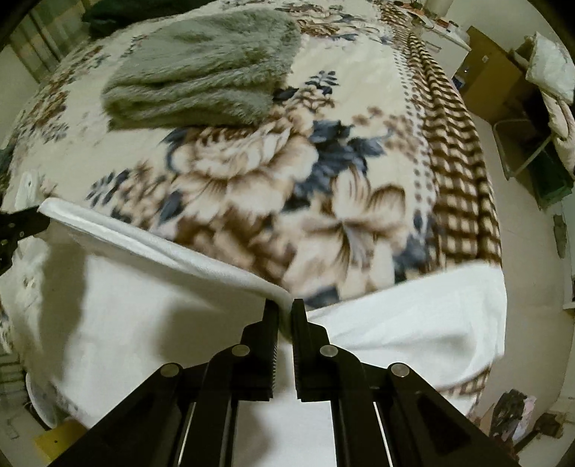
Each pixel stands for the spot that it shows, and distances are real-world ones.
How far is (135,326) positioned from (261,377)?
0.135 metres

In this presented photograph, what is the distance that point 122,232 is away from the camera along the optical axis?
0.094 meters

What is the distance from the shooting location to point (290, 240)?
15.7 cm

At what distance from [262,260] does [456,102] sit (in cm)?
30.2

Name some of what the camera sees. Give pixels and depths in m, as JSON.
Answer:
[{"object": "floral blanket", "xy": [361, 172], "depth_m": 0.170}, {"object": "folded grey fleece blanket", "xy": [204, 67], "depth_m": 0.161}, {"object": "floral bedspread", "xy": [293, 168], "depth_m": 0.170}]

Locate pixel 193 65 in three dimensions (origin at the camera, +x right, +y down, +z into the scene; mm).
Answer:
(-85, -156, 157)

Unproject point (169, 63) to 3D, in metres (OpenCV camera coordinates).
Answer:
(-0.110, -0.163, 0.150)

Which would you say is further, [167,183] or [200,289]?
[167,183]

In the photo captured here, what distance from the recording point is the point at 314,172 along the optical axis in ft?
0.557

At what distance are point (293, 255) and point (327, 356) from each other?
0.093m

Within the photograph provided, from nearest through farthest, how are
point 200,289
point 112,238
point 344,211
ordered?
point 112,238 < point 200,289 < point 344,211

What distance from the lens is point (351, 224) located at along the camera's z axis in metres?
0.160

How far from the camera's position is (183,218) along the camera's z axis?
159 mm

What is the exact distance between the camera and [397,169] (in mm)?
172

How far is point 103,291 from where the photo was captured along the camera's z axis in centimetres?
14.3

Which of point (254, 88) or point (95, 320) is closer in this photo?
point (95, 320)

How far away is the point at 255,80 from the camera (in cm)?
19.1

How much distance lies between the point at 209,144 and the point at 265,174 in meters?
0.058
